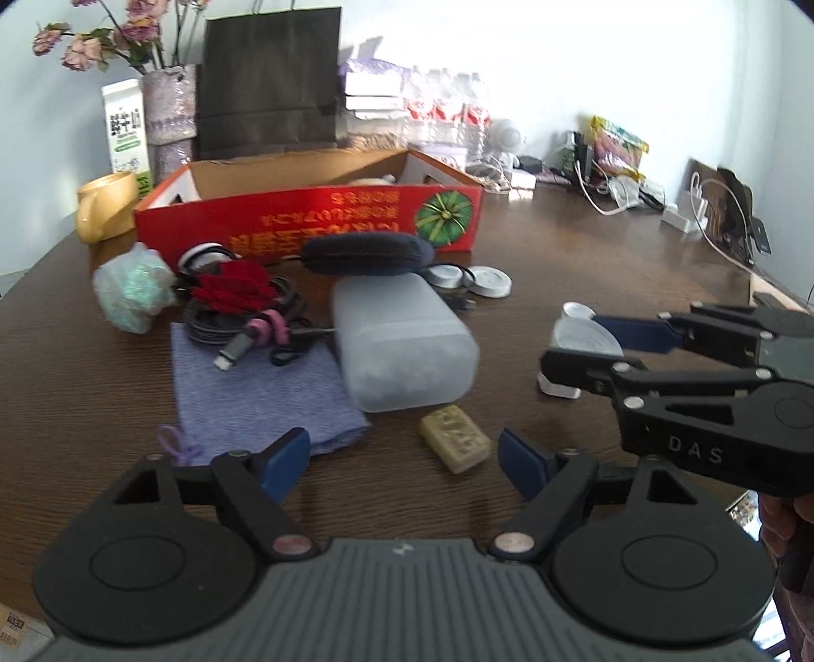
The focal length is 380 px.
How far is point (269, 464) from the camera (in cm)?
10.5
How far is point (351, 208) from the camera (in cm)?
31.7
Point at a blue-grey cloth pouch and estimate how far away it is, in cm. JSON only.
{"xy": [255, 392], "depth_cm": 19.6}
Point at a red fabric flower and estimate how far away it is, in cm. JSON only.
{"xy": [233, 287], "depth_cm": 22.6}
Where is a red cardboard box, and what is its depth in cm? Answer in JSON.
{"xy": [306, 224], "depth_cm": 31.3}
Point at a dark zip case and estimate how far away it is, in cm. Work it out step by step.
Pixel: (366, 255)
Endpoints: (299, 255), (435, 252)
Size in pixels = √((435 - 299)² + (255 - 252)²) = 136 px
True size ≈ 8.2 cm
Depth = focal length · true size / size in pixels = 380 · 8.2 / 136 = 22.9 cm
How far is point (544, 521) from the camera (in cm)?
6.6
